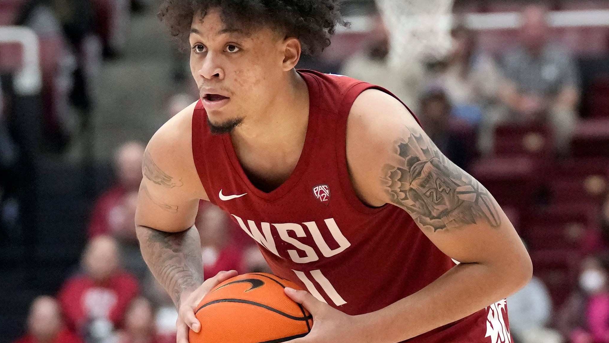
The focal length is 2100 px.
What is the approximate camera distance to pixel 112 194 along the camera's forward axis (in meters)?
17.7

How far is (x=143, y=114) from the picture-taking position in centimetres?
2266

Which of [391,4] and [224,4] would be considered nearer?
[224,4]

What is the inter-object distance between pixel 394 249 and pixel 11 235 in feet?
43.9

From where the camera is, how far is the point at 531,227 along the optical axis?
59.8ft

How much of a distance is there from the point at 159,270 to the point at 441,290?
5.10 ft

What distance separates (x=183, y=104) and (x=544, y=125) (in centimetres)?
349

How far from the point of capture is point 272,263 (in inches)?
287

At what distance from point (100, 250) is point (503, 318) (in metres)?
8.62

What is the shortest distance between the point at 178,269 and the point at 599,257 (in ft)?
28.1

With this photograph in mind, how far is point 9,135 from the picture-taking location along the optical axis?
18938mm

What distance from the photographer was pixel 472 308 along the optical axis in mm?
6167

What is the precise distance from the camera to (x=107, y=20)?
2330 cm

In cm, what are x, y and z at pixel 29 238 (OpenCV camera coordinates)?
(-254, 61, 1939)

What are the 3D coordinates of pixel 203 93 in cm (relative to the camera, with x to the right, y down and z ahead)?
(-30, -23, 620)

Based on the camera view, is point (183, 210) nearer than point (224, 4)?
No

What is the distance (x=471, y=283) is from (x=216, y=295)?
31.2 inches

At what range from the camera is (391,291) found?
688 cm

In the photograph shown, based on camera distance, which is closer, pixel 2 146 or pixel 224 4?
pixel 224 4

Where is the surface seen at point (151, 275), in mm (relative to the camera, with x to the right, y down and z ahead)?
(-1189, 804, 16290)

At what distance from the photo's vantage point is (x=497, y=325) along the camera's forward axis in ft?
23.5

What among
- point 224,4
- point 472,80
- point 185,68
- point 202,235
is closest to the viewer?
point 224,4

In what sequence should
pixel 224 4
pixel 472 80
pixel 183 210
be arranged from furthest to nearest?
1. pixel 472 80
2. pixel 183 210
3. pixel 224 4
